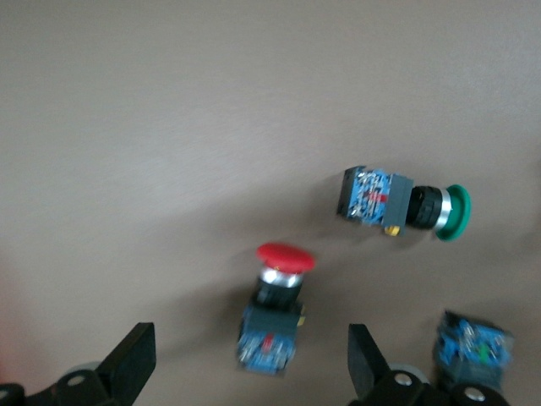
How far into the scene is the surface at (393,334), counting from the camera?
Approximately 24.3 cm
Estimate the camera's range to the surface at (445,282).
Approximately 24.4 cm
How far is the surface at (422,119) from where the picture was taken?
Approximately 23.4 cm
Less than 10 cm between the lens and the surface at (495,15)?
No
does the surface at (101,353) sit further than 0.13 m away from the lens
Yes
